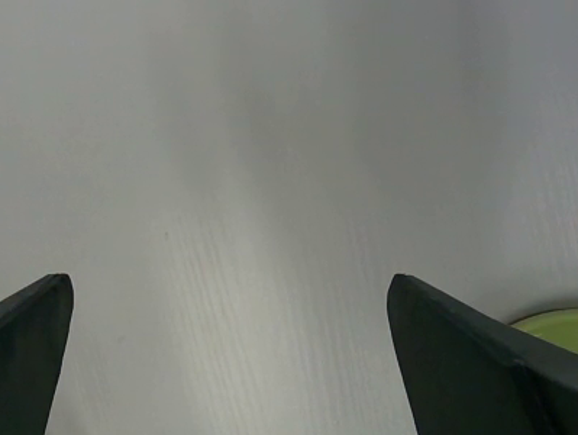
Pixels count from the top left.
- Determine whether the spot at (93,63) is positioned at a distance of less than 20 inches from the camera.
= yep
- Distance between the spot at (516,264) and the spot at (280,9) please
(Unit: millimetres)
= 164
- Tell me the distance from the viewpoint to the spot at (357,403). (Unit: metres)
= 0.297
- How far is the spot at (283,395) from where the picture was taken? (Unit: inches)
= 12.0
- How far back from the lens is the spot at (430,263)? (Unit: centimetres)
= 28.0
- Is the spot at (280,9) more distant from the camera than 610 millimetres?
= nope
